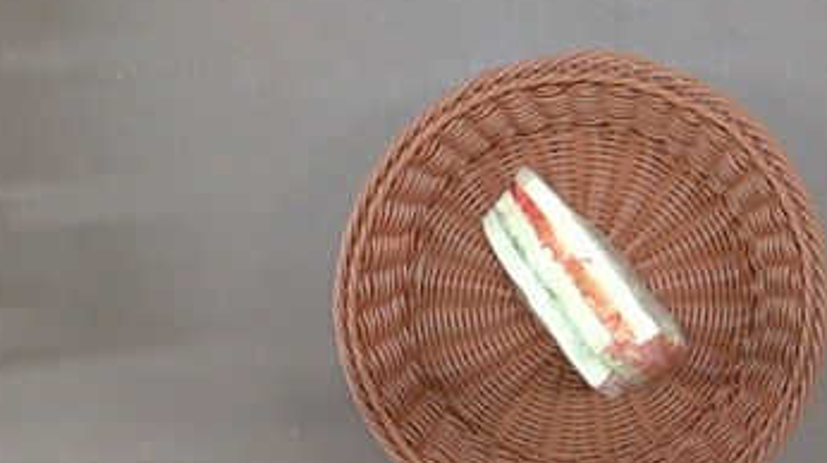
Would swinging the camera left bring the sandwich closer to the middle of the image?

No

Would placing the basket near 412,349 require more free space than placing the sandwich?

Yes

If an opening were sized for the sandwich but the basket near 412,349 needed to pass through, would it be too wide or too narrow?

Too narrow

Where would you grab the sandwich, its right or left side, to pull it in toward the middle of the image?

Left

